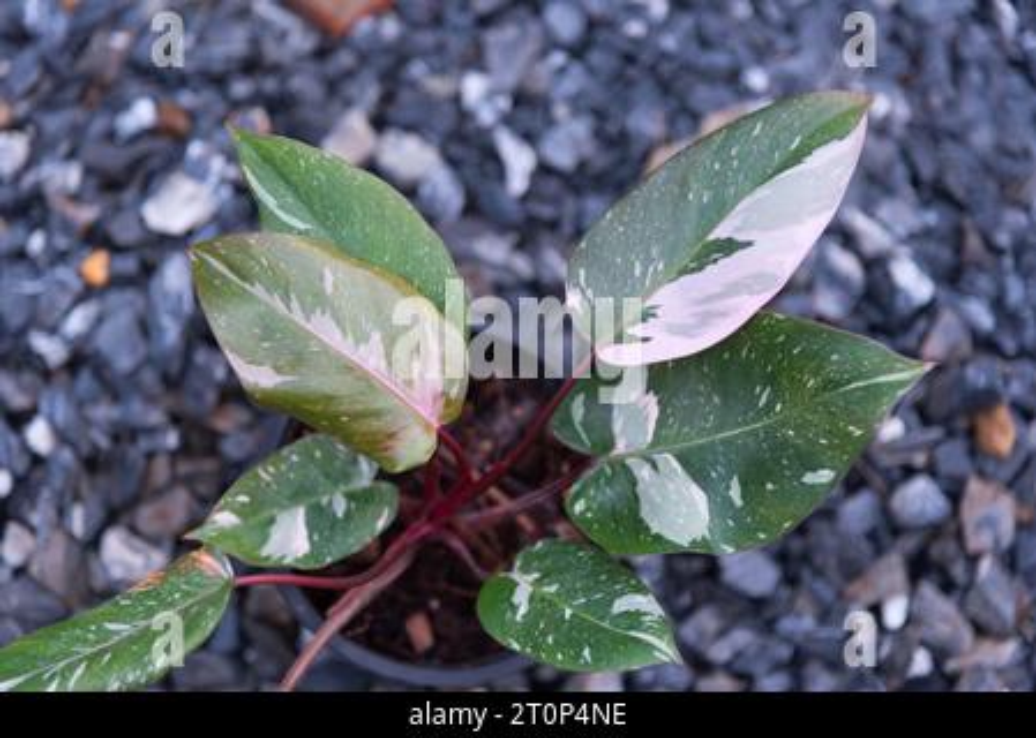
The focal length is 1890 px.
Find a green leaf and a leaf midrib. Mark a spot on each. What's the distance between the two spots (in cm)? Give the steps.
Green leaf: pixel (730, 439), depth ≈ 54.8 cm
Leaf midrib: pixel (760, 423), depth ≈ 54.1 cm
Gap in the image plane ≈ 0.9 cm
Depth gap = 54.8 - 54.1 = 0.7 cm
Total distance = sqrt(gap in the image plane^2 + depth gap^2) = sqrt(0.9^2 + 0.7^2) = 1.1 cm
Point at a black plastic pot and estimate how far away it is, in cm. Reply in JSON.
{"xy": [374, 658], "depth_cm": 63.8}
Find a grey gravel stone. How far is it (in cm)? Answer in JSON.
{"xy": [993, 598], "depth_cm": 71.4}
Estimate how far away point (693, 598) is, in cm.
70.4
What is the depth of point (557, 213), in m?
0.730
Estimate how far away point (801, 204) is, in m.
0.526
